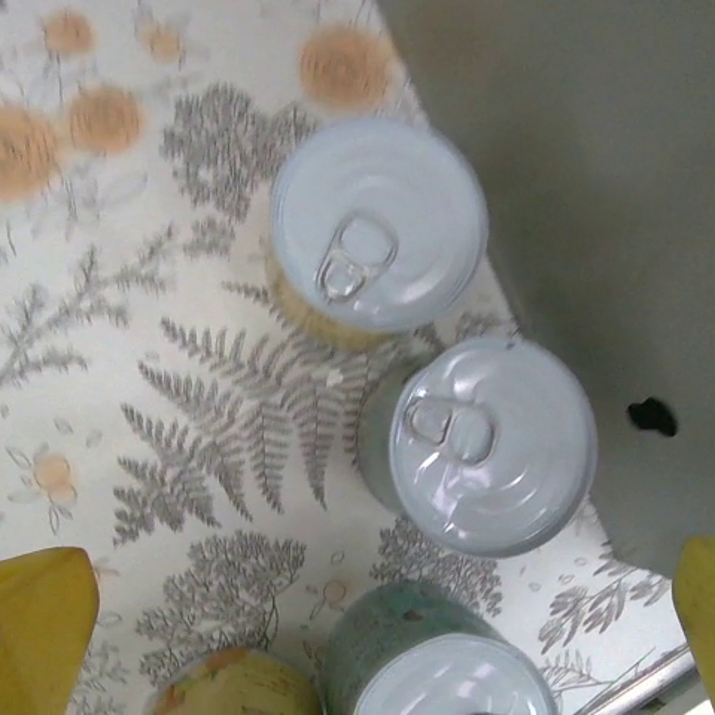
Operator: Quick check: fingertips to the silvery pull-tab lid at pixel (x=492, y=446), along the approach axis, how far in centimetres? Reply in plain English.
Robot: The silvery pull-tab lid at pixel (x=492, y=446): 9.0 centimetres.
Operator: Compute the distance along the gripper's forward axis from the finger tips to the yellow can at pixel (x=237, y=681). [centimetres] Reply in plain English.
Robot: About 6.0 centimetres, forward only.
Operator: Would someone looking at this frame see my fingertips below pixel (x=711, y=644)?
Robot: No.
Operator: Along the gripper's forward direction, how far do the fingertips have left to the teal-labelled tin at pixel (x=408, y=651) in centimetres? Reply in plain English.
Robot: 5.5 centimetres.
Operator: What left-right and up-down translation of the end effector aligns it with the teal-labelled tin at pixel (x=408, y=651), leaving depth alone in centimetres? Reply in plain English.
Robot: About 0.9 centimetres to the right and 9.1 centimetres down.
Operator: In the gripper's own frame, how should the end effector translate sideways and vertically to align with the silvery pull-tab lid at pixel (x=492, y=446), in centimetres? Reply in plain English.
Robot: In gripper coordinates, pointing the fingers straight at the silvery pull-tab lid at pixel (x=492, y=446) calls for a shift of 3.7 centimetres to the right and 3.7 centimetres down.
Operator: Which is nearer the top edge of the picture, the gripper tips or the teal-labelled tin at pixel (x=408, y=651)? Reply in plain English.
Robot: The gripper tips are closer to the top edge than the teal-labelled tin at pixel (x=408, y=651).
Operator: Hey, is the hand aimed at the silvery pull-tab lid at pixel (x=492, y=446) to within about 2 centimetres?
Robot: no
